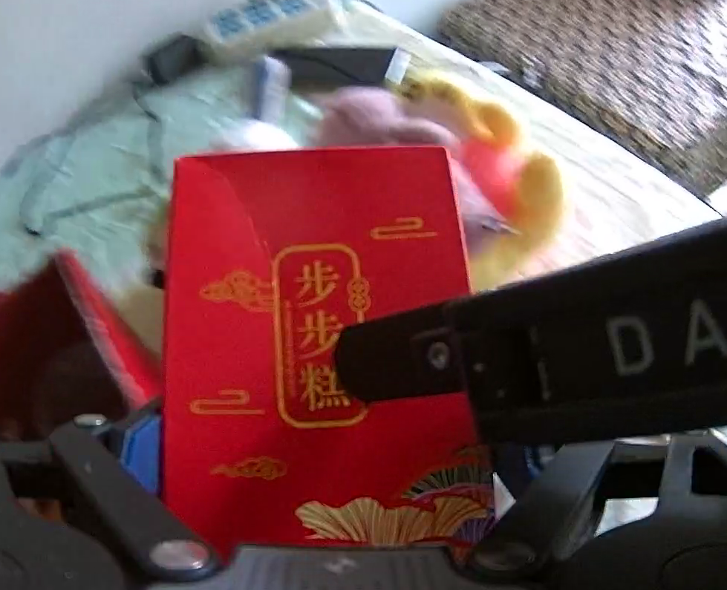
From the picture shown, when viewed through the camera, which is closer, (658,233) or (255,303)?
(255,303)

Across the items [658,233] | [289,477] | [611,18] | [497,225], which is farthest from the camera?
[611,18]

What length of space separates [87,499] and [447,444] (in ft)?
0.251

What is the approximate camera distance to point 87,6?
542 mm

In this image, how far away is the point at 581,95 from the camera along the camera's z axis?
0.665 metres

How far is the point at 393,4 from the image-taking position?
81.6 cm

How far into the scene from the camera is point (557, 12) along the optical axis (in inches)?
31.40

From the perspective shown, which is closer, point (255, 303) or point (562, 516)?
point (562, 516)

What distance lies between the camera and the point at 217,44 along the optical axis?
59.1cm

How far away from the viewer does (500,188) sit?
0.324 metres

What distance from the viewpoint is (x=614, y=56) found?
71.1 centimetres

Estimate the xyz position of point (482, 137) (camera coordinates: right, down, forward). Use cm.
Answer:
(7.8, -10.2, 34.5)

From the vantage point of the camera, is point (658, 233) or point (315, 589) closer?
point (315, 589)

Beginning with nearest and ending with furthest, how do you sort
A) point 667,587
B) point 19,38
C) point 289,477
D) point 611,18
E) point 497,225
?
1. point 667,587
2. point 289,477
3. point 497,225
4. point 19,38
5. point 611,18

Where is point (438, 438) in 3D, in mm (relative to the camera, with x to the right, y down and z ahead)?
(17, 32, 120)

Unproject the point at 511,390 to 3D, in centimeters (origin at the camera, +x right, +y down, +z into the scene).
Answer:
(1.9, 1.2, 6.8)

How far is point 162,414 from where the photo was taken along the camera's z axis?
0.117 m

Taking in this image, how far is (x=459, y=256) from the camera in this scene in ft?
0.440

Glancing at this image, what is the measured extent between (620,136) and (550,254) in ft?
1.229

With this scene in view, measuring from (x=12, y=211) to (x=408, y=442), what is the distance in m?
0.588

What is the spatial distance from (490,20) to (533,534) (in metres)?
0.887

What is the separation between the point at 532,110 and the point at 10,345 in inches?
18.47

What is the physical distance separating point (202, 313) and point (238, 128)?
0.691 feet
